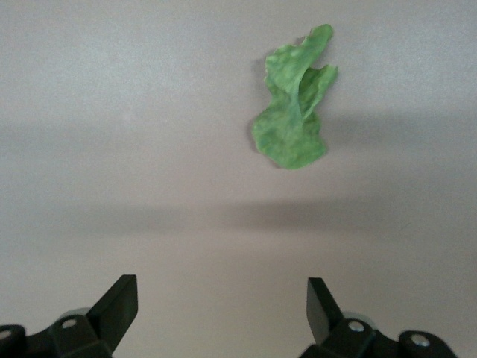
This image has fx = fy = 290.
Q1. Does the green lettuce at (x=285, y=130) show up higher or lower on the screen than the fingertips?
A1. Higher

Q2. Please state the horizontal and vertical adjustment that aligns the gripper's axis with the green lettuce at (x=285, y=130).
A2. Right 4.9 cm, up 9.9 cm

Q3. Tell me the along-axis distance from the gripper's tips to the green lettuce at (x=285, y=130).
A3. 9.6 cm

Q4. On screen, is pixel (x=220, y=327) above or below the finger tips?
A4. Below

